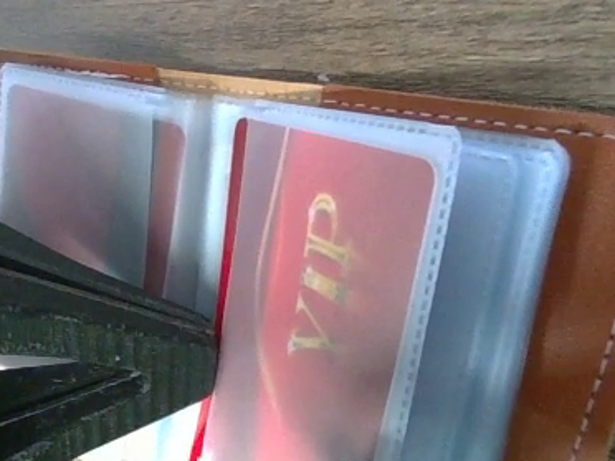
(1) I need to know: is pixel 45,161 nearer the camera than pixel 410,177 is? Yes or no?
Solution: no
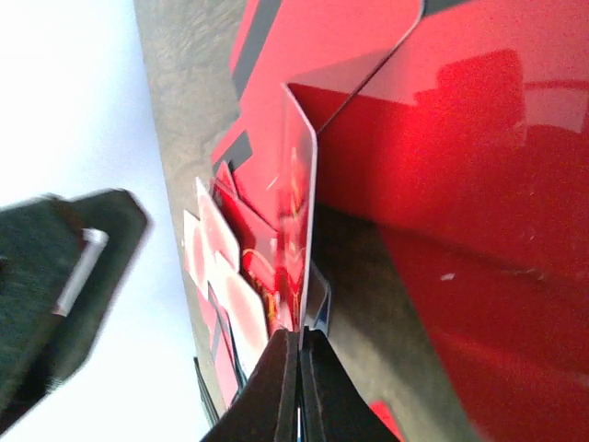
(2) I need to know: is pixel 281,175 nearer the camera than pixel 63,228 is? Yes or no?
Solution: no
